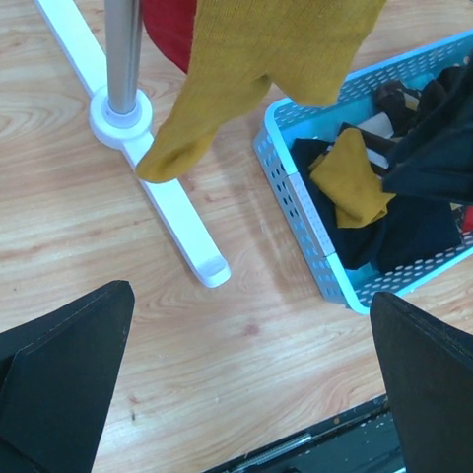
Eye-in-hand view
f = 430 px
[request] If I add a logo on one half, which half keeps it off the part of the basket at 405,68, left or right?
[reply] Left
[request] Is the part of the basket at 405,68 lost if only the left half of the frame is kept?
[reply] Yes
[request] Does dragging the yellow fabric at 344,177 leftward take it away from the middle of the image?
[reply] No
